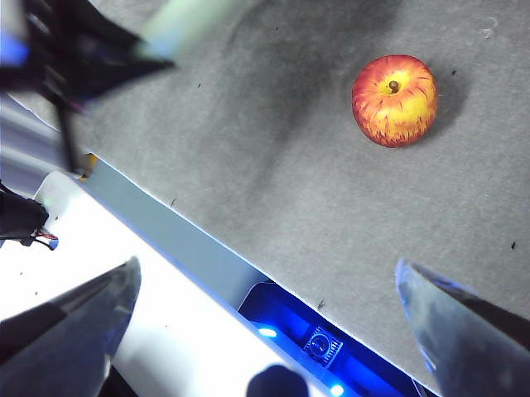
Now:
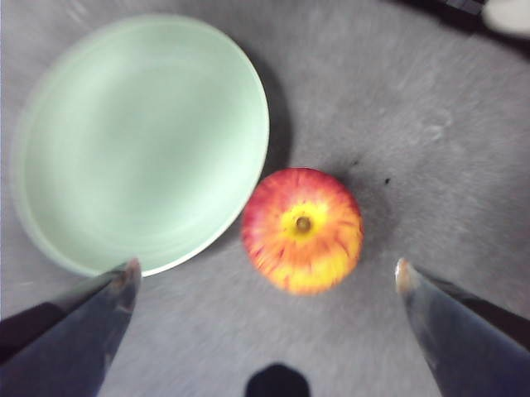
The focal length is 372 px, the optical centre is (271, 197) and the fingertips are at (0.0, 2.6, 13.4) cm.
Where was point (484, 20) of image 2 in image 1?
out of view
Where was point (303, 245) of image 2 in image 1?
[395, 95]
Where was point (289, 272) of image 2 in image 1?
[387, 111]
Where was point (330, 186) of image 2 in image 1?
[409, 59]
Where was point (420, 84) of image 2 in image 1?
[471, 4]
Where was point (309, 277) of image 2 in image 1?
[401, 112]
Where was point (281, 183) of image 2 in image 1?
[376, 64]
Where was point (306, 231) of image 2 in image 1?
[396, 89]
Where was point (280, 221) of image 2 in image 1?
[378, 87]
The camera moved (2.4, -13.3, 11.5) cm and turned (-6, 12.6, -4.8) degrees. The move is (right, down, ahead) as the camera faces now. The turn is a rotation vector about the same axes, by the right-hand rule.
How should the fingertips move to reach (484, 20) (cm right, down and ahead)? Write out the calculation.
Match in image 1: out of view, so can't triangulate
Estimated depth ≈ 24.8 cm
Right of the camera = (x - centre x) * depth / focal length = (484 - 271) * 24.8 / 372 = 14.2 cm
Down from the camera = (y - centre y) * depth / focal length = (20 - 197) * 24.8 / 372 = -11.8 cm
From the fingertips = (right, down, depth) - fingertips = (14.2, -11.8, 24.8) - (0.0, 2.6, 13.4) = (14.2, -14.4, 11.4) cm
Between the fingers? no
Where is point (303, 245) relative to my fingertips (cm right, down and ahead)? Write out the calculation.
Match in image 1: (395, 95)
Lens distortion: small
Corrected for the turn = (395, 95) rotated by (6, -12.6, 4.8) degrees = (321, 65)
Shift in y = 65 - 245 = -180 px
Pixels from centre = 65 - 197 = -132 px
Depth = (focal length * move down - pixels from centre * move ahead) / shift = (372 * (-13.3) - (-132) * 11.5) / (-180) = (-4947.6 - (-1518)) / (-180) = -3429.6 / (-180) = 19.1 cm
Right of the camera = (x - centre x) * depth / focal length = (303 - 271) * 19.1 / 372 = 1.6 cm
Down from the camera = (y - centre y) * depth / focal length = (245 - 197) * 19.1 / 372 = 2.5 cm
From the fingertips = (right, down, depth) - fingertips = (1.6, 2.5, 19.1) - (0.0, 2.6, 13.4) = (1.6, -0.1, 5.7) cm
Between the fingers? no
